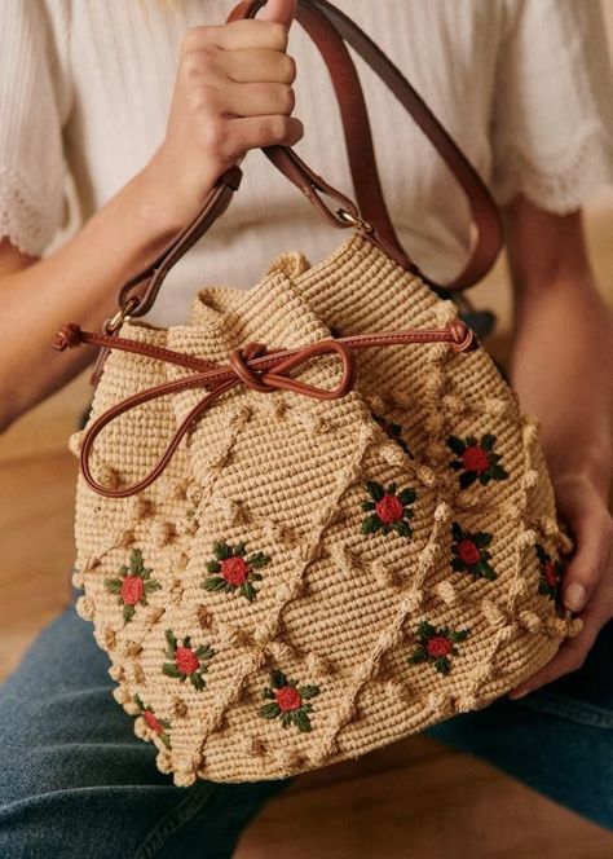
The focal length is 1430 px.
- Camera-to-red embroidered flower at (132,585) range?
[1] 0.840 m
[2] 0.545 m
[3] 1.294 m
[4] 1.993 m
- [1] 0.840 m
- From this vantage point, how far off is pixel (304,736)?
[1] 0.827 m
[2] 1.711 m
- [1] 0.827 m
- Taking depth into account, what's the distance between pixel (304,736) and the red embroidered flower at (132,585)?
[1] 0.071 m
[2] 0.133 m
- [2] 0.133 m
